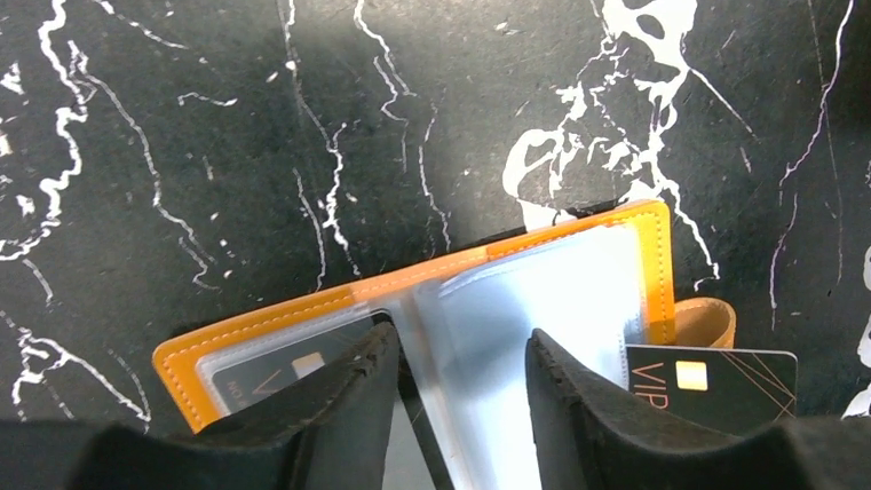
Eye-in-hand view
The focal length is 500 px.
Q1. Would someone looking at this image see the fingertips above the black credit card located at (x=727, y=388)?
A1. yes

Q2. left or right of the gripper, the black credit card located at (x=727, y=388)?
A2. right

